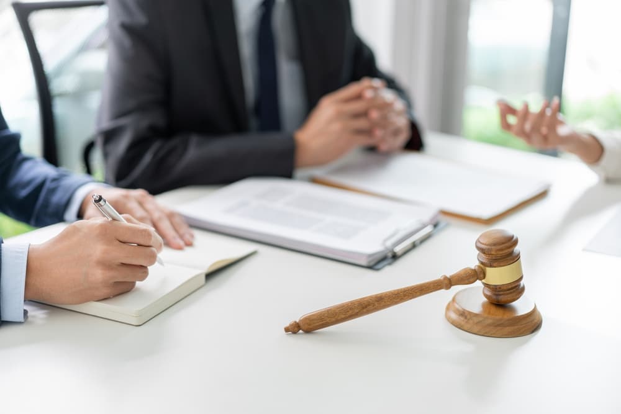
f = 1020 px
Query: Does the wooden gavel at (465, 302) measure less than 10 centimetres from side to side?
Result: yes
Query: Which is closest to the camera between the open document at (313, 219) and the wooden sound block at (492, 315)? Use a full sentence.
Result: Of the open document at (313, 219) and the wooden sound block at (492, 315), nearest the camera position is the wooden sound block.
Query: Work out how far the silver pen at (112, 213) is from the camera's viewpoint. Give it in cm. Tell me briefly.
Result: The depth of the silver pen at (112, 213) is 97.5 centimetres.
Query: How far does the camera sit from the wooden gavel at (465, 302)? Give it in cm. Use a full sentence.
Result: The wooden gavel at (465, 302) appears at a camera distance of 96.7 centimetres.
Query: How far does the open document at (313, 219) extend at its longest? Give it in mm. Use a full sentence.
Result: From one end to the other, the open document at (313, 219) is roughly 296 millimetres.
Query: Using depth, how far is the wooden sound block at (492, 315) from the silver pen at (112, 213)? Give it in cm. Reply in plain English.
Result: Straight-line distance, the wooden sound block at (492, 315) to the silver pen at (112, 213): 37.3 centimetres.
